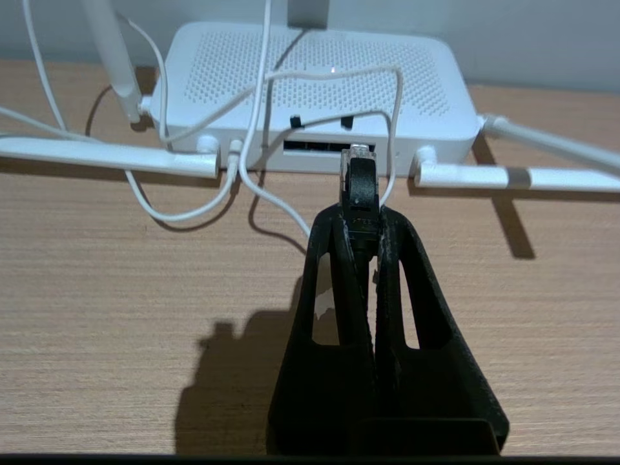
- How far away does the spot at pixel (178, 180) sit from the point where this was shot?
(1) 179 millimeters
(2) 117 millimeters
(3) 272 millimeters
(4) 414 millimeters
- (3) 272 millimeters
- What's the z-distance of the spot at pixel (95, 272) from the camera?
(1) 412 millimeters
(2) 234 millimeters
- (2) 234 millimeters
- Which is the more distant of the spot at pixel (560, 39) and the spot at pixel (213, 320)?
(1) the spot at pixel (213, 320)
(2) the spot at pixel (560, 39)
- (2) the spot at pixel (560, 39)
